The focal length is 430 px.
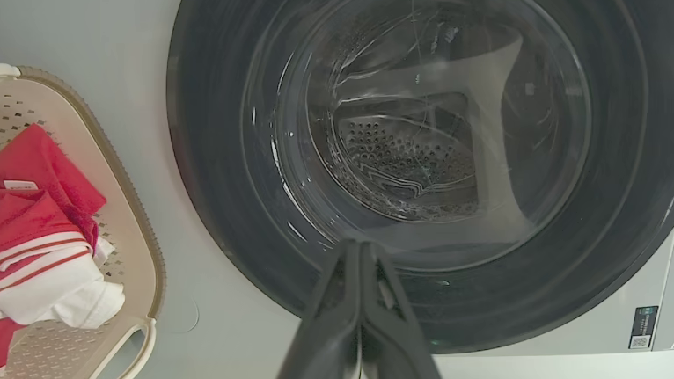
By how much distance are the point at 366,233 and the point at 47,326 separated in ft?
1.220

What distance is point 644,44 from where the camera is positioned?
316 millimetres

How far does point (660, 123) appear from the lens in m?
0.328

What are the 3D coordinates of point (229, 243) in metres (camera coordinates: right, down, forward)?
(-0.114, 0.059, 0.468)

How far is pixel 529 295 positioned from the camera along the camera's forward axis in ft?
1.384

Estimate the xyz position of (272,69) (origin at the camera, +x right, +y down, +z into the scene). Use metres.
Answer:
(-0.058, -0.110, 0.406)

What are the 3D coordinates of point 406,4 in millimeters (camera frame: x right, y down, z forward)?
(65, -168, 398)

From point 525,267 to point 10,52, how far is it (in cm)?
57.8

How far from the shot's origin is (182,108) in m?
0.412

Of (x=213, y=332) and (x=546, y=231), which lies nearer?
(x=546, y=231)

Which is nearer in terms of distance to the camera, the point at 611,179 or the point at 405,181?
the point at 611,179

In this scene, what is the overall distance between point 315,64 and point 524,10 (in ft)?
0.650

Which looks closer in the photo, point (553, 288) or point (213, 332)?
point (553, 288)

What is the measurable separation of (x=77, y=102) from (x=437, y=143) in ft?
1.170

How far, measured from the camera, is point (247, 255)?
1.542 feet

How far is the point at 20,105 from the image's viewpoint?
0.413 metres

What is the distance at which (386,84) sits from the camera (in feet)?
1.438

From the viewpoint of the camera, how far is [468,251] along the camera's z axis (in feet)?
1.522

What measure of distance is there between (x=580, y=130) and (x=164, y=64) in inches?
15.81

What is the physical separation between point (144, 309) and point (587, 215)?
48.1 centimetres

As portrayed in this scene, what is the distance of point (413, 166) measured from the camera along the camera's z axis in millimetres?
464
